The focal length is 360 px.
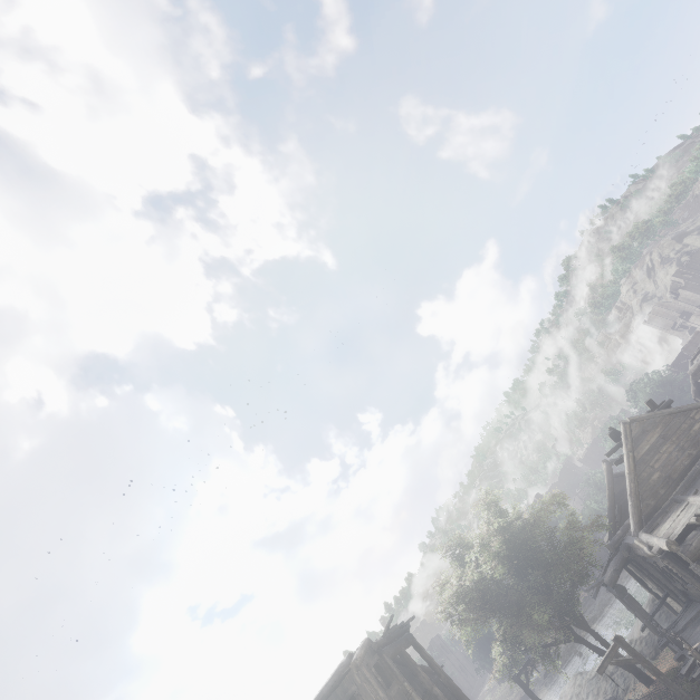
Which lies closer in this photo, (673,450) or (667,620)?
(673,450)

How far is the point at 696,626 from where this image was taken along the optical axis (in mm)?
14947

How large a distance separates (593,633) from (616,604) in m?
31.9

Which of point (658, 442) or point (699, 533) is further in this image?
point (658, 442)

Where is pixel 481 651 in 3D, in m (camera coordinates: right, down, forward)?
(20.14, 46.03, 54.98)

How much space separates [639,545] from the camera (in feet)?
54.7

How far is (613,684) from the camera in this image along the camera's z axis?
25443 millimetres

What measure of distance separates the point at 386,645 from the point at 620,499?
2091cm

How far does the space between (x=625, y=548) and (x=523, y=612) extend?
7.90 meters

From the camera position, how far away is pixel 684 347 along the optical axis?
59201mm

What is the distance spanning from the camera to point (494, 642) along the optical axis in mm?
28641

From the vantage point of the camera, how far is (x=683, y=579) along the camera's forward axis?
50.5 feet

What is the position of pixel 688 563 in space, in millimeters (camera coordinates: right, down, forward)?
(13698, 8621, 14584)

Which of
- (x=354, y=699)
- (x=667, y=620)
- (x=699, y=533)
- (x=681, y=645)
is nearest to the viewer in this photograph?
(x=699, y=533)

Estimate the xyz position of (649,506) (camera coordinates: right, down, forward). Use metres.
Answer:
(13.45, 7.01, 16.17)

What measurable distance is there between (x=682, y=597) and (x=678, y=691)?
8.09m

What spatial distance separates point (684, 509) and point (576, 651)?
1772 inches

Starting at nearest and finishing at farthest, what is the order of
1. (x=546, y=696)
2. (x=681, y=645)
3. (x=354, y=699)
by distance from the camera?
(x=681, y=645), (x=354, y=699), (x=546, y=696)

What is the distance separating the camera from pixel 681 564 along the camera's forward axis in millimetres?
14433

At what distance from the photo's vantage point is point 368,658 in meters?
16.6

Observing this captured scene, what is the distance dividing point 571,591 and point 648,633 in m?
9.74

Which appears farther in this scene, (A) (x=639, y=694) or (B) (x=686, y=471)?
(A) (x=639, y=694)

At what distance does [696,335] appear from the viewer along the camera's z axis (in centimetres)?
5892
